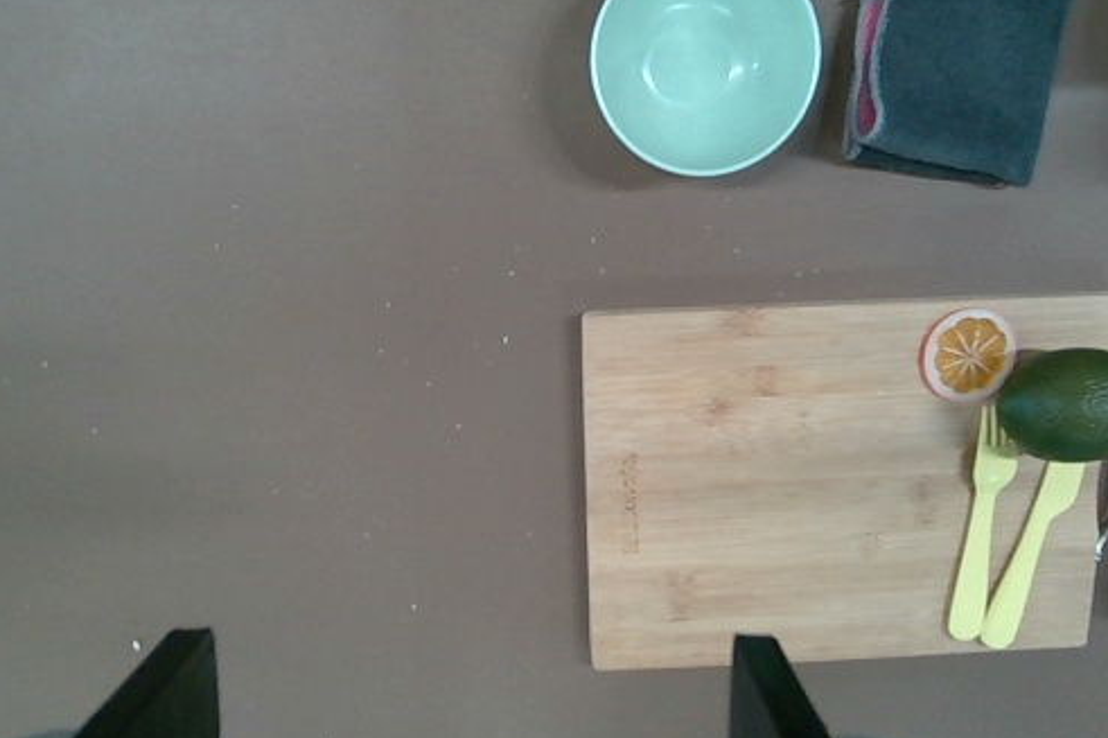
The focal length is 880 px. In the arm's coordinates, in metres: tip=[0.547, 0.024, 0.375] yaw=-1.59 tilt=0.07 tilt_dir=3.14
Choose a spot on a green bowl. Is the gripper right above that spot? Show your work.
Green bowl: at (709, 53)
Spot straight below the gripper: (515, 318)
Error right in the picture ~ 0.112 m
Error up in the picture ~ 0.153 m
Picture right, in the arm's axes = (cos(yaw), sin(yaw)) = (cos(-1.59), sin(-1.59)) = (-0.019, -1.000)
Picture up, in the arm's axes = (-sin(yaw), cos(yaw)) = (1.000, -0.019)
Move = error right * picture right + error up * picture up = 0.112 * (-0.019, -1.000) + 0.153 * (1.000, -0.019) = (0.151, -0.115) m
Goal = tip + move = (0.547, 0.024) + (0.151, -0.115) = (0.698, -0.091) m
Distance to move = sqrt(0.151**2 + (-0.115)**2) = 0.190 m
Lined up (within 0.02 m)? 0.190 >= 0.02, so no
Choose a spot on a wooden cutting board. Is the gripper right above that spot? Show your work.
Wooden cutting board: at (786, 495)
Spot straight below the gripper: (515, 318)
Error right in the picture ~ 0.168 m
Error up in the picture ~ -0.113 m
Picture right, in the arm's axes = (cos(yaw), sin(yaw)) = (cos(-1.59), sin(-1.59)) = (-0.019, -1.000)
Picture up, in the arm's axes = (-sin(yaw), cos(yaw)) = (1.000, -0.019)
Move = error right * picture right + error up * picture up = 0.168 * (-0.019, -1.000) + (-0.113) * (1.000, -0.019) = (-0.116, -0.166) m
Goal = tip + move = (0.547, 0.024) + (-0.116, -0.166) = (0.431, -0.142) m
Distance to move = sqrt((-0.116)**2 + (-0.166)**2) = 0.203 m
Lined up (within 0.02 m)? 0.203 >= 0.02, so no
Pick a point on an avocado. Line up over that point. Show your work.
Avocado: at (1079, 402)
Spot straight below the gripper: (515, 318)
Error right in the picture ~ 0.312 m
Error up in the picture ~ -0.040 m
Picture right, in the arm's axes = (cos(yaw), sin(yaw)) = (cos(-1.59), sin(-1.59)) = (-0.019, -1.000)
Picture up, in the arm's axes = (-sin(yaw), cos(yaw)) = (1.000, -0.019)
Move = error right * picture right + error up * picture up = 0.312 * (-0.019, -1.000) + (-0.040) * (1.000, -0.019) = (-0.046, -0.311) m
Goal = tip + move = (0.547, 0.024) + (-0.046, -0.311) = (0.501, -0.287) m
Distance to move = sqrt((-0.046)**2 + (-0.311)**2) = 0.314 m
Already lined up (within 0.02 m)? 0.314 >= 0.02, so no
